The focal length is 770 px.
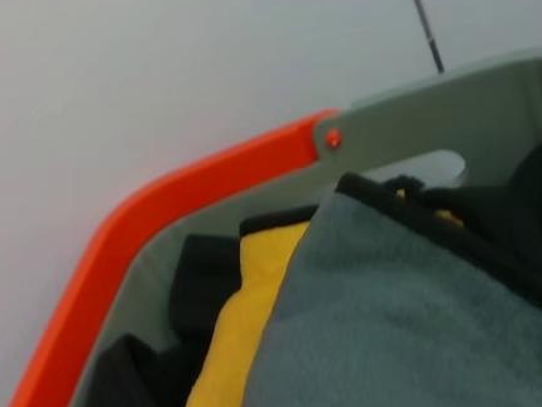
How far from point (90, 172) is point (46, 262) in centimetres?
5.6

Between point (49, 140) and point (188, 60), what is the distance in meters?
0.09

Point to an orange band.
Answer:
(96, 267)

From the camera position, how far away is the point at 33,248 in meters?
0.43

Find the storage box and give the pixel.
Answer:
(479,103)

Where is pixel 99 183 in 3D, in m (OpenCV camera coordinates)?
(-0.097, -0.011, 0.440)

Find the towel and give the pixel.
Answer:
[455,393]

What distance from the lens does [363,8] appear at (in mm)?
469

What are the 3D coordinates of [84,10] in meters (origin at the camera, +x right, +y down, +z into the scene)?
(-0.100, -0.103, 0.422)

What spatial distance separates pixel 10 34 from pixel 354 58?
0.645ft

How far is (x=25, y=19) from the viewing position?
0.41 metres

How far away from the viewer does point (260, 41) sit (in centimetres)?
44.8

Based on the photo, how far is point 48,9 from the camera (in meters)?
0.42

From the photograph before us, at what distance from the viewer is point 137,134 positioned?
1.452 ft

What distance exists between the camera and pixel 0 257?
1.395ft

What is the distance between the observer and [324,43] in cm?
46.2

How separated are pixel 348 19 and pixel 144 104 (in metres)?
0.13
